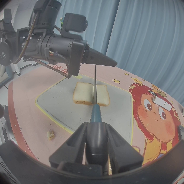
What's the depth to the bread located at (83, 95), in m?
~0.159 m
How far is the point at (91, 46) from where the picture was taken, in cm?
~89.0 cm
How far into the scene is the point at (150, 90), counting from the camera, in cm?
~25.8 cm
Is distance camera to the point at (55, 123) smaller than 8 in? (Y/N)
Y
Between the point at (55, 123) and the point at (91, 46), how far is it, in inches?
~44.4 in
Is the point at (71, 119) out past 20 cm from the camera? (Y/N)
N
